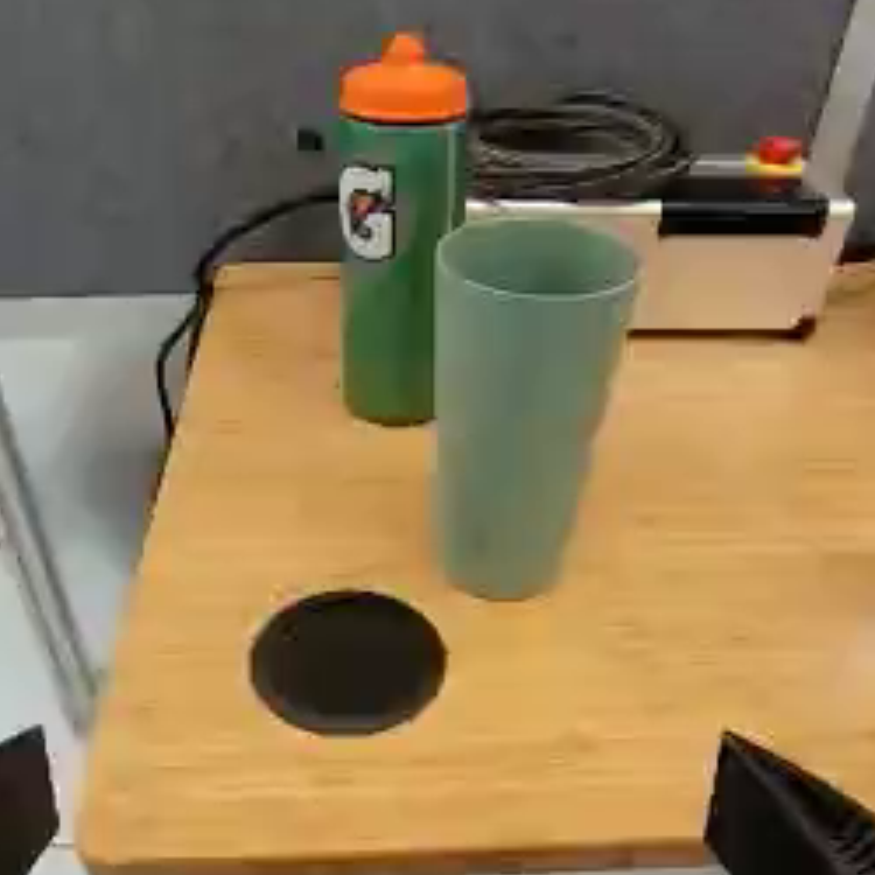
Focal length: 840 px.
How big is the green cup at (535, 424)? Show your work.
Real size ≈ 17.9 cm
Edges: (533, 594), (539, 223)
Apparent size = √((539 − 533)² + (594 − 223)²) = 371 px
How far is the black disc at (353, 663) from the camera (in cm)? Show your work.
Real size ≈ 9.1 cm
Edges: (253, 663), (442, 663)
Apparent size = 442 − 253 = 189 px
Depth = focal length × real size ÷ apparent size = 840 × 9.1 ÷ 189 = 40.4 cm
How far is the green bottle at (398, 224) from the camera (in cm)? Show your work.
Real size ≈ 22.3 cm
Edges: (391, 422), (405, 34)
Apparent size = √((405 − 391)² + (422 − 34)²) = 388 px
Depth = focal length × real size ÷ apparent size = 840 × 22.3 ÷ 388 = 48.3 cm
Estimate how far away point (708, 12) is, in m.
0.708
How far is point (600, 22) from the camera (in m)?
0.712
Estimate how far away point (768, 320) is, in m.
0.650
